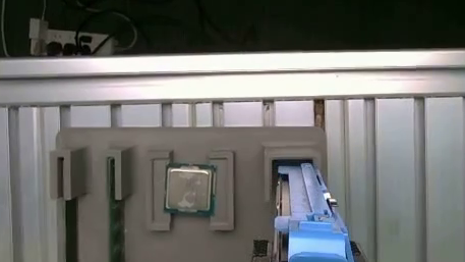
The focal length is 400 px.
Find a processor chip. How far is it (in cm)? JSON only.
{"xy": [189, 181], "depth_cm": 29.6}
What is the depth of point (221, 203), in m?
0.299
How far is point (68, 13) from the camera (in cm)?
113.5
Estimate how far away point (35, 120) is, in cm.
31.2
